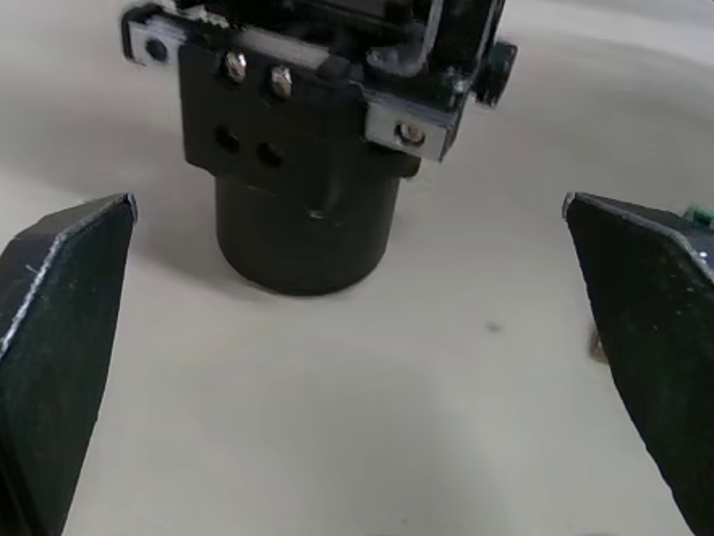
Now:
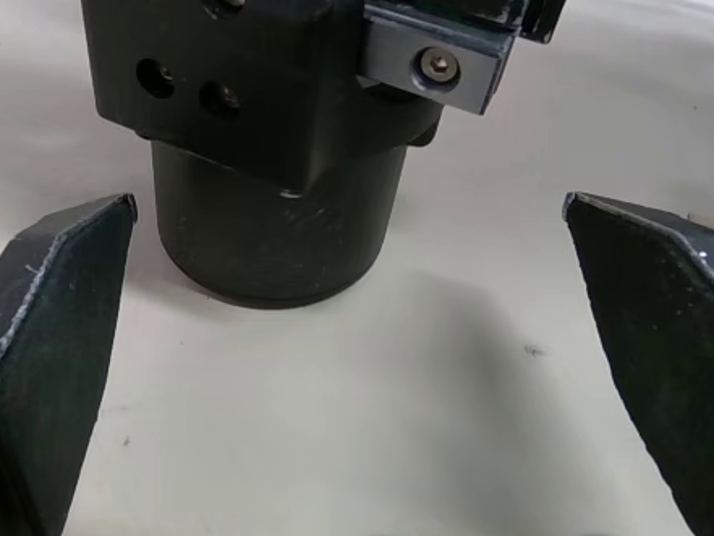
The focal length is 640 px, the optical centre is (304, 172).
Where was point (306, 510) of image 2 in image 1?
[327, 432]
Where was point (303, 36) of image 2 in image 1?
[324, 118]
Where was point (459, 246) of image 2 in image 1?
[444, 253]
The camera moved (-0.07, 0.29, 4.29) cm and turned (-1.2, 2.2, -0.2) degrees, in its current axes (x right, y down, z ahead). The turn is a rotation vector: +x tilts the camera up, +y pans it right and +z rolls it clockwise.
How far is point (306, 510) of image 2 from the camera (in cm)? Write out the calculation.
In image 1: (327, 432)
Lens distortion: small
With the camera's turn undone = (327, 432) rotated by (1.2, -2.2, 0.2) degrees = (301, 416)
Shift in y = 416 - 510 = -94 px
Pixels from centre = 416 - 172 = 244 px
Depth = (focal length * move down - pixels from centre * move ahead) / shift = (640 * 0.29 - 244 * 4.29) / (-94) = (185.6 - 1046.76) / (-94) = -861.16 / (-94) = 9.2 cm
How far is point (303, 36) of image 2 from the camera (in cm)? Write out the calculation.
In image 1: (324, 118)
Lens distortion: small
With the camera's turn undone = (324, 118) rotated by (1.2, -2.2, 0.2) degrees = (300, 105)
Shift in y = 105 - 36 = 69 px
Pixels from centre = 105 - 172 = -67 px
Depth = (focal length * move down - pixels from centre * move ahead) / shift = (640 * 0.29 - (-67) * 4.29) / 69 = (185.6 - (-287.43)) / 69 = 473.03 / 69 = 6.9 cm
